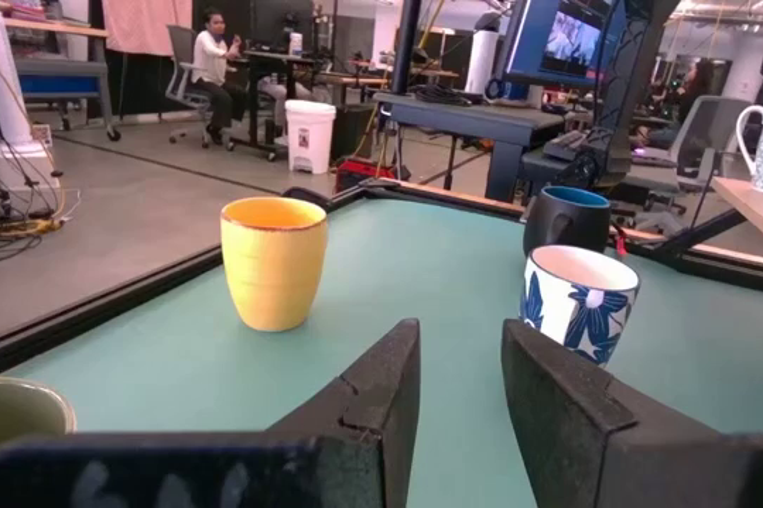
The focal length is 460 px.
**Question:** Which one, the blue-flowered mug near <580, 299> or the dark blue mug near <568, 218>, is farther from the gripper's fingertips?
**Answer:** the dark blue mug

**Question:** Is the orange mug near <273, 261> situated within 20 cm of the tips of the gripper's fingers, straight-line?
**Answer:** no

